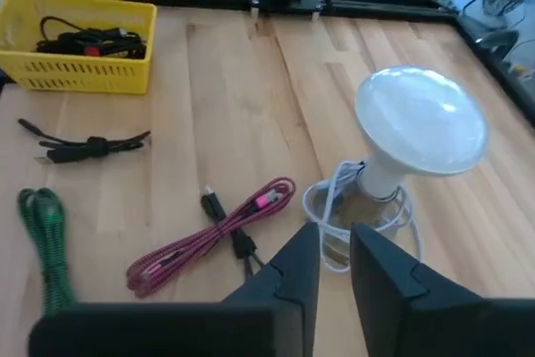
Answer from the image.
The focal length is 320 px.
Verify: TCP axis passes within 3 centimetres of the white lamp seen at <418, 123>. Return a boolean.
False

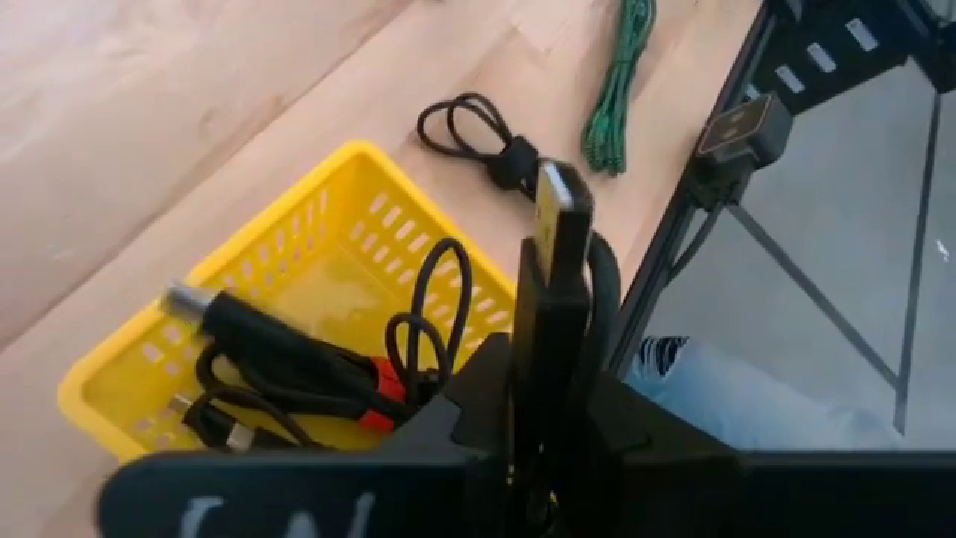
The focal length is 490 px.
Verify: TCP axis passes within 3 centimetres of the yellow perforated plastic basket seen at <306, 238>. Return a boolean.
False

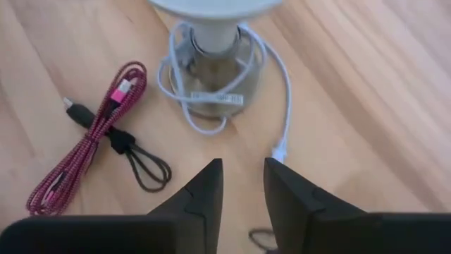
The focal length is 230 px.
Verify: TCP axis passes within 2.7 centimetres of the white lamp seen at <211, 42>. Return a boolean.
False

